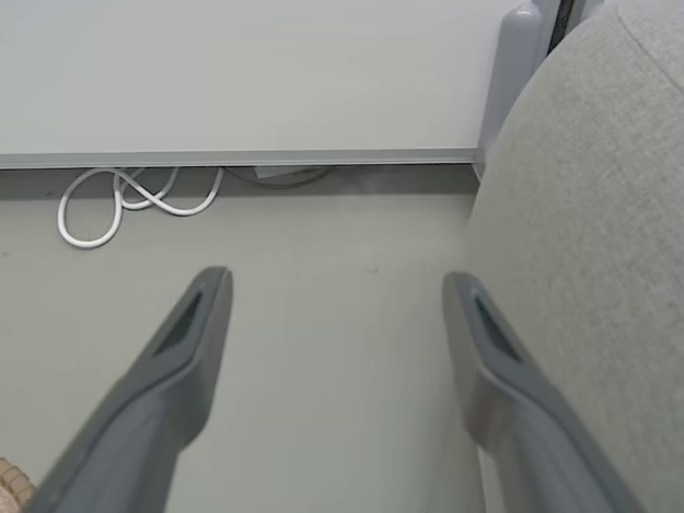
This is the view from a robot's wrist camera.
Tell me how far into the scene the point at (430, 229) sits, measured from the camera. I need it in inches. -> 25.5 in
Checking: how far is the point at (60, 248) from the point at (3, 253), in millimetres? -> 65 mm
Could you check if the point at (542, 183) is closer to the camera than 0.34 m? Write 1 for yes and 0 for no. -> 1
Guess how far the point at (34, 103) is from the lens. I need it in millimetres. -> 578 mm
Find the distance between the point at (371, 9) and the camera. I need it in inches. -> 20.5 in
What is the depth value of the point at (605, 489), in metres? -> 0.063 m
